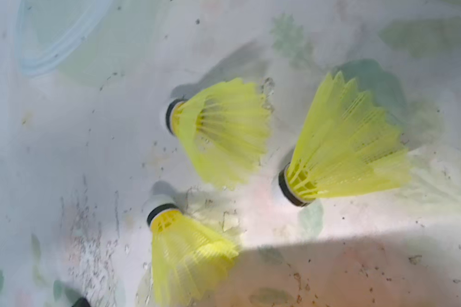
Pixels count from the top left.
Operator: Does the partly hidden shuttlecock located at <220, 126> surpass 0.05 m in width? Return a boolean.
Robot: true
